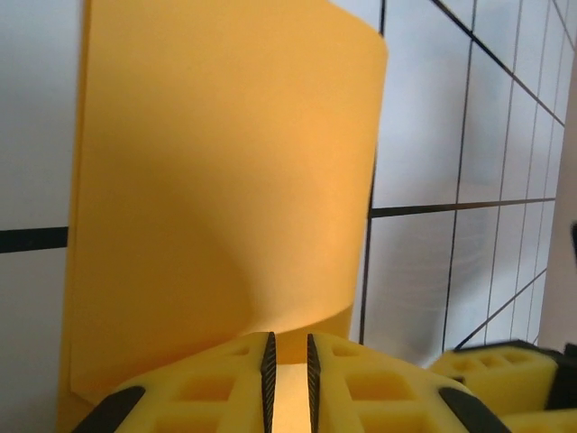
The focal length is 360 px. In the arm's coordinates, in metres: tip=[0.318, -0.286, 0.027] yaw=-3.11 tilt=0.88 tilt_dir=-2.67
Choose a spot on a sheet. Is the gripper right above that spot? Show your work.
Sheet: pixel (217, 180)
Going straight down, the gripper lands at: (253, 331)
Error right in the image ≈ -0.011 m
Error up in the image ≈ 0.044 m
Image right, in the arm's axes = (cos(yaw), sin(yaw)) = (cos(-3.11), sin(-3.11)) = (-1.000, -0.032)
Image up, in the arm's axes = (-sin(yaw), cos(yaw)) = (0.032, -1.000)
Move = error right × image right + error up × image up = -0.011 × (-1.000, -0.032) + 0.044 × (0.032, -1.000) = (0.012, -0.044) m
Target = tip + move = (0.318, -0.286) + (0.012, -0.044) = (0.330, -0.330) m
Distance to move = √(0.012² + (-0.044)²) = 0.046 m
Lined up (within 0.02 m)? 0.046 ≥ 0.02, so no
